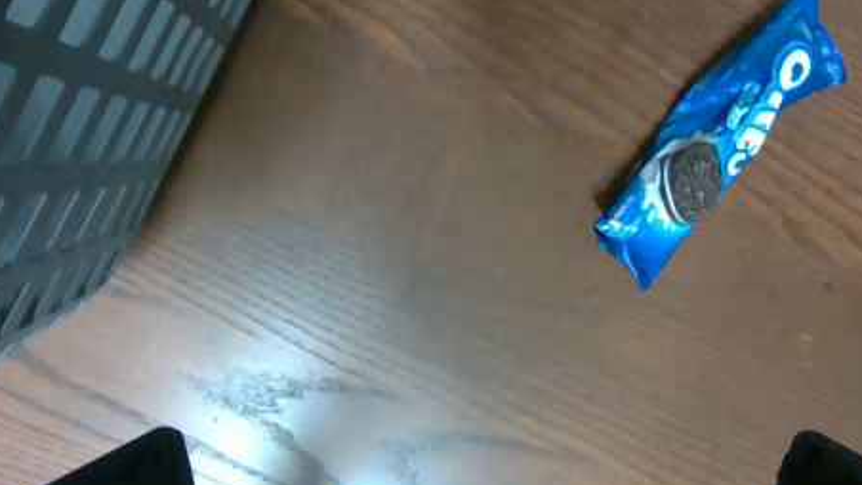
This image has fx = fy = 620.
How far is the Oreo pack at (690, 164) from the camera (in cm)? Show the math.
Actual span ≈ 17.7 cm
Edge pixels: (609, 250), (822, 26)
Span in pixels = √((822 - 609)² + (250 - 26)²) = 309 px
Depth = focal length · actual span / span in pixels = 620 · 17.7 / 309 = 35.5 cm
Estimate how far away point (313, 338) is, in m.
0.363
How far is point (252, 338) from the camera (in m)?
0.359
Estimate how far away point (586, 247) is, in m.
0.378
